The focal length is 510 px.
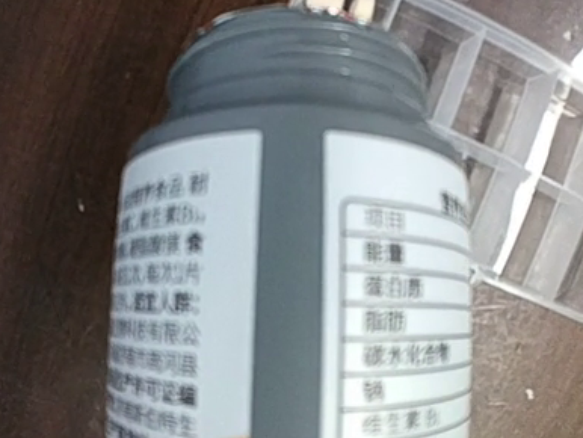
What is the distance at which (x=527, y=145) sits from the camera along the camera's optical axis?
148 millimetres

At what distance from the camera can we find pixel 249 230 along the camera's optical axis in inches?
2.14

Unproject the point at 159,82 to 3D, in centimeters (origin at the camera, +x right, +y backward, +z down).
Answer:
(-3.9, -14.5, -4.1)

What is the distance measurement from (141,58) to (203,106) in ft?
0.316

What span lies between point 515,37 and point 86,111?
0.449 feet

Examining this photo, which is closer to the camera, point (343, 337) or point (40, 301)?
point (343, 337)

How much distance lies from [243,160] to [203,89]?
14 millimetres

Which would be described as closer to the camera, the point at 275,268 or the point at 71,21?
the point at 275,268

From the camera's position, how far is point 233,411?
0.168 ft

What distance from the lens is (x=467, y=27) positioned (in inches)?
5.67

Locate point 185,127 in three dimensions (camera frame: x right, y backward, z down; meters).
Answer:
(-0.013, -0.058, -0.011)

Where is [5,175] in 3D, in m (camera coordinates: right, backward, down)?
(-0.093, -0.147, -0.013)

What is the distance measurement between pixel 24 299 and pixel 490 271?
0.496 feet

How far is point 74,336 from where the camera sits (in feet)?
0.502

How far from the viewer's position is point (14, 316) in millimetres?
152

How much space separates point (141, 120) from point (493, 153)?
0.353 feet

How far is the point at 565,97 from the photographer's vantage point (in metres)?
0.147

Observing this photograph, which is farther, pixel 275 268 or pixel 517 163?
pixel 517 163

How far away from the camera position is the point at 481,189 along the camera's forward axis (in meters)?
0.149

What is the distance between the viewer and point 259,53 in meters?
0.061
